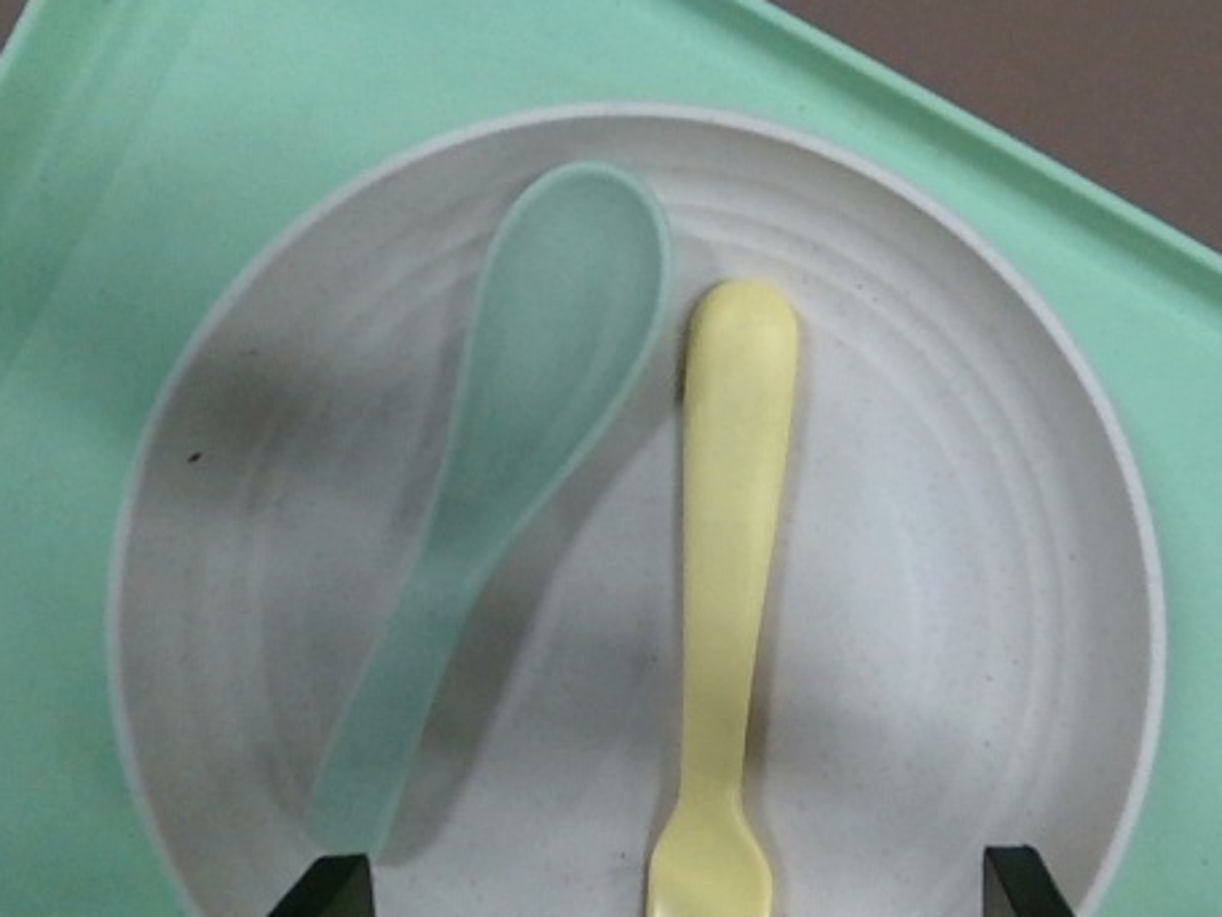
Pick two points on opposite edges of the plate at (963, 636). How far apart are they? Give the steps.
Physical span ≈ 19.6 cm
Opposite edges: (111, 626), (1161, 626)
Span in pixels = 1161 - 111 = 1050 px
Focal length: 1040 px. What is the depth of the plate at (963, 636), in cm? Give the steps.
Distance from the camera = focal length · physical span / span in pixels = 1040 · 19.6 / 1050 = 19.4 cm
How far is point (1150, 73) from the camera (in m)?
0.210
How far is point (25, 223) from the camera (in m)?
0.226
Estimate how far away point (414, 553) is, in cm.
21.6
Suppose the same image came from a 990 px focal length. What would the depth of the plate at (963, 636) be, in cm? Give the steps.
Distance from the camera = focal length · physical span / span in pixels = 990 · 19.6 / 1050 = 18.5 cm
